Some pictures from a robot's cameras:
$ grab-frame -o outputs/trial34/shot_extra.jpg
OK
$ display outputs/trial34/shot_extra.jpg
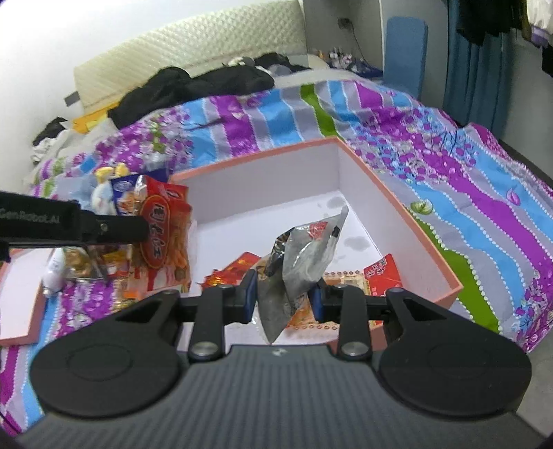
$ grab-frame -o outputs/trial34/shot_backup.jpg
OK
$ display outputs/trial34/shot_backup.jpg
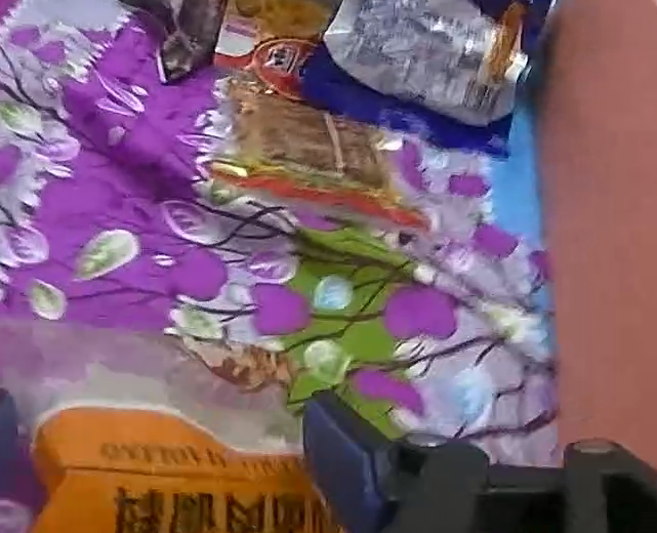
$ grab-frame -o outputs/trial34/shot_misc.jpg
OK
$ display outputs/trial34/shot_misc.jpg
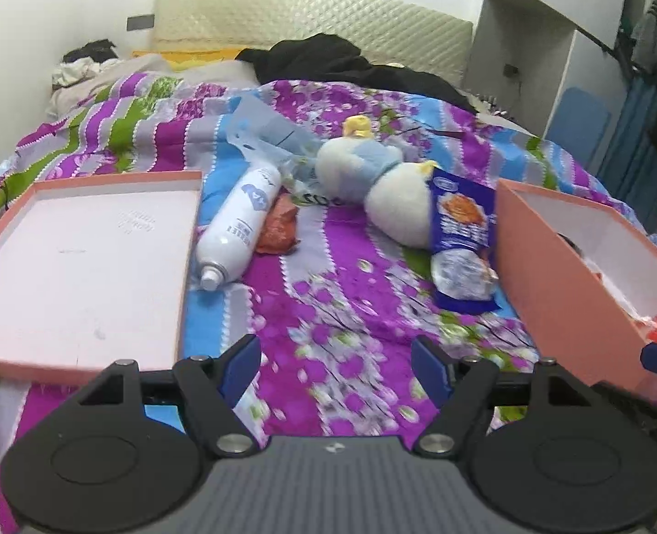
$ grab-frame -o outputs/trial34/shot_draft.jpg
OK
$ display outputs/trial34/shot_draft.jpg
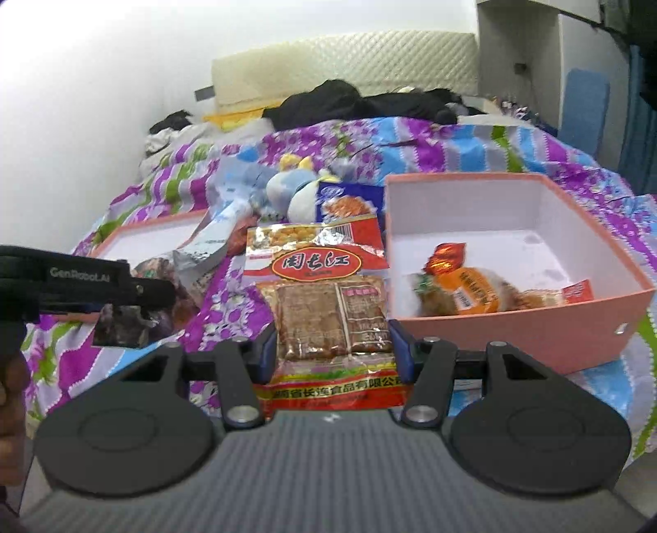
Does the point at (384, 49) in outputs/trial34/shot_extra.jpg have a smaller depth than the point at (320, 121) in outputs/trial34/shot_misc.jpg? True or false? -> false
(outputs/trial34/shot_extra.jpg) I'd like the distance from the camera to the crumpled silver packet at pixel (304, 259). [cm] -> 13
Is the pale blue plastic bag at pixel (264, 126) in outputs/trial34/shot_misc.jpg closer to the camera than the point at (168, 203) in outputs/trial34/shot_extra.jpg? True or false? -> false
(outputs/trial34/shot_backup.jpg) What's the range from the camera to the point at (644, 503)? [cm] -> 8
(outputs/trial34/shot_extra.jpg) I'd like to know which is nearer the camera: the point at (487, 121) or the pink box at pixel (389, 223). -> pink box at pixel (389, 223)
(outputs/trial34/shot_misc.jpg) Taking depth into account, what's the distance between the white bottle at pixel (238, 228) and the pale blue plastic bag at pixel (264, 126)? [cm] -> 24
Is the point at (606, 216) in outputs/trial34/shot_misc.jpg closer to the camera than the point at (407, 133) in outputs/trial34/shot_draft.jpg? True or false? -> true
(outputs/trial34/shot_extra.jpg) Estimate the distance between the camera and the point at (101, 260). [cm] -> 39
